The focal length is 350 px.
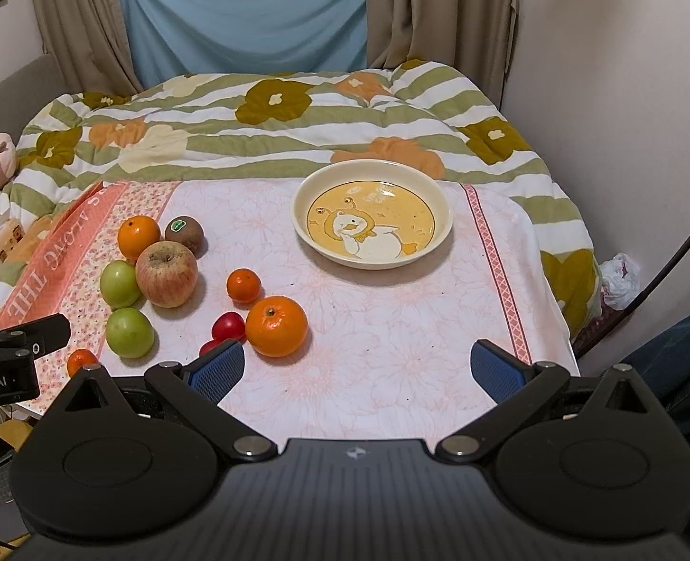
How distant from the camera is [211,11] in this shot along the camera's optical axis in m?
1.167

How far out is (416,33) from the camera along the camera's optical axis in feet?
3.486

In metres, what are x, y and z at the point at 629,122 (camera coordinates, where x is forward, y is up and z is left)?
(0.646, 0.411, -0.765)

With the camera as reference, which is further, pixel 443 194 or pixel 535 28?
pixel 535 28

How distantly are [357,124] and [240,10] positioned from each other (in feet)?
3.116

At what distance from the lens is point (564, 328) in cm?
29.0

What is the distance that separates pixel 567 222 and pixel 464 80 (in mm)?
685

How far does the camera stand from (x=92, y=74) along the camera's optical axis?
115.1cm

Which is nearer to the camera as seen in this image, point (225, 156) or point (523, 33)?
point (225, 156)

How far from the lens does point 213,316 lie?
362 millimetres

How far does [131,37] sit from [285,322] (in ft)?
5.824

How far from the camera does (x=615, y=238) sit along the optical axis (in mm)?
794

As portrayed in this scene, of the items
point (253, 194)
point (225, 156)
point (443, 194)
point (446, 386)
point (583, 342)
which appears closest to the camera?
point (446, 386)

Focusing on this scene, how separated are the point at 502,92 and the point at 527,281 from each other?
136.7 centimetres

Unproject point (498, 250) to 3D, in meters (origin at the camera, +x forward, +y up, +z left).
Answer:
(0.421, 0.037, -0.196)

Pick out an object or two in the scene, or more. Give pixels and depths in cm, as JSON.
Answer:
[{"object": "wall", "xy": [634, 109], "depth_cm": 61.3}, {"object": "large orange", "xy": [276, 324], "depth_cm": 31.3}]

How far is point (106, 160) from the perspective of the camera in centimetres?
90.4

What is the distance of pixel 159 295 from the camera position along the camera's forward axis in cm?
33.0
